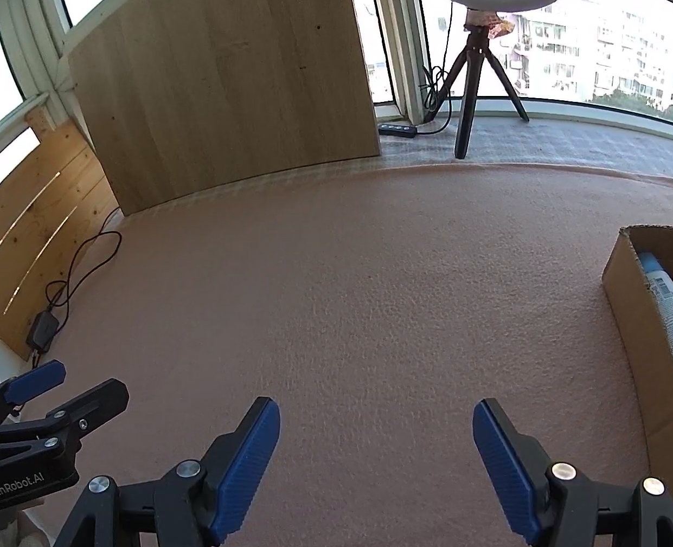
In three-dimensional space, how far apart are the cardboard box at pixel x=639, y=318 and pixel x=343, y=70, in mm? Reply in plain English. Measured point to point, the cardboard box at pixel x=639, y=318 and pixel x=343, y=70 are 434 millimeters apart.
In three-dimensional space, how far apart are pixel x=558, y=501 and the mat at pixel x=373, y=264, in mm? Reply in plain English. Measured point to point, pixel x=558, y=501 and the mat at pixel x=373, y=264 are 272 millimeters apart.
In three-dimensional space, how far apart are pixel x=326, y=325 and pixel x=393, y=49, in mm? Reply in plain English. Measured point to point, pixel x=326, y=325 and pixel x=393, y=49 are 436 millimeters apart.
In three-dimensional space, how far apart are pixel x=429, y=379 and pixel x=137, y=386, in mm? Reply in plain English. Measured point to point, pixel x=429, y=379 and pixel x=137, y=386 are 294 millimeters apart.
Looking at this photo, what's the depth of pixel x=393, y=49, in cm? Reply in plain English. From the viewpoint of this photo, pixel x=393, y=49 is 43.5 centimeters away.
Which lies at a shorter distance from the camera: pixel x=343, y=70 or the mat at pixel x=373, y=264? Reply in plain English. Looking at pixel x=343, y=70 and the mat at pixel x=373, y=264, what sits nearer the lens is the mat at pixel x=373, y=264.
